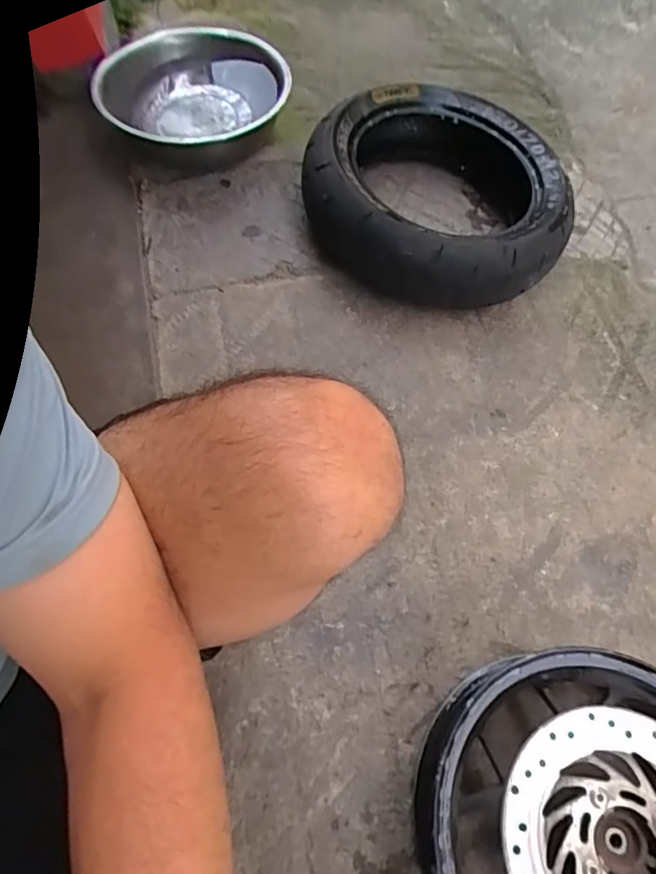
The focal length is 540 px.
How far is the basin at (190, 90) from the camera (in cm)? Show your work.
Edge pixels: (90, 93), (290, 93)
Real span: about 37.5 cm
Span in pixels = 290 - 90 = 200 px
Distance from the camera = focal length * real span / span in pixels = 540 * 37.5 / 200 = 101.2 cm
